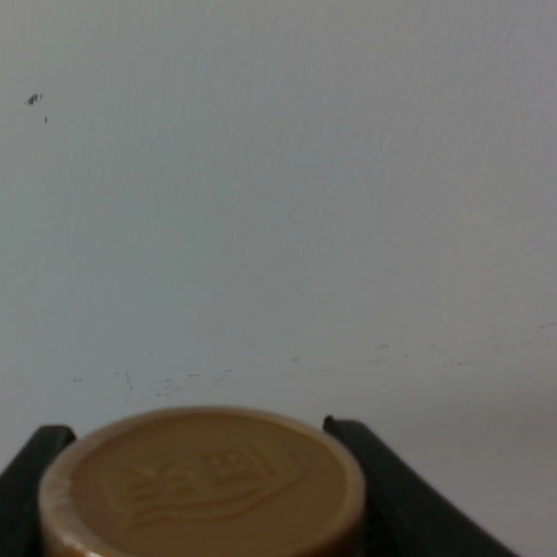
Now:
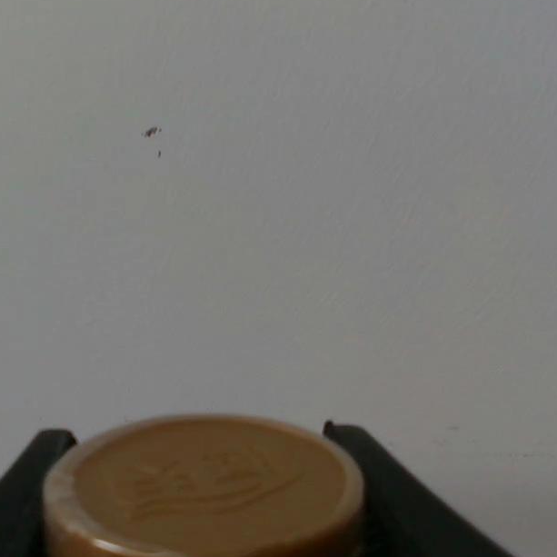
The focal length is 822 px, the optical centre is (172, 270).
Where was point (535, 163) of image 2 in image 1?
[412, 74]
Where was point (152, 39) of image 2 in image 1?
[9, 5]
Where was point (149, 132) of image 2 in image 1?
[31, 99]
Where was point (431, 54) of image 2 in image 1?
out of view
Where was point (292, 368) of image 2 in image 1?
[217, 311]
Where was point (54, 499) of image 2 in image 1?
on the gripper
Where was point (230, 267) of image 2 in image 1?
[137, 222]
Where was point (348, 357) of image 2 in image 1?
[269, 294]
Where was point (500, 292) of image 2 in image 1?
[403, 209]
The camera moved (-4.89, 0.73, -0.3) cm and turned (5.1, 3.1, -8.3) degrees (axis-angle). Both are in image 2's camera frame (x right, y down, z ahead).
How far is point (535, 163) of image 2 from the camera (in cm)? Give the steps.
Same point in image 1: (412, 74)
Lens distortion: small
Without the rotation = (412, 74) rotated by (-5.1, -3.1, 8.3) degrees = (381, 184)
Shift in x = 381 - 535 = -154 px
Pixels from centre = 381 - 172 = 209 px
Depth = (focal length * move right - pixels from centre * move ahead) / shift = (822 * (-4.89) - 209 * (-0.3)) / (-154) = (-4019.58 - (-62.7)) / (-154) = -3956.88 / (-154) = 25.7 cm
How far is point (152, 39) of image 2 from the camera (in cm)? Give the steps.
Same point in image 1: (9, 5)
Lens distortion: small
Without the rotation = (9, 5) rotated by (-5.1, -3.1, 8.3) degrees = (2, 58)
Shift in x = 2 - 152 = -150 px
Pixels from centre = 2 - 172 = -170 px
Depth = (focal length * move right - pixels from centre * move ahead) / shift = (822 * (-4.89) - (-170) * (-0.3)) / (-150) = (-4019.58 - 51) / (-150) = -4070.58 / (-150) = 27.1 cm
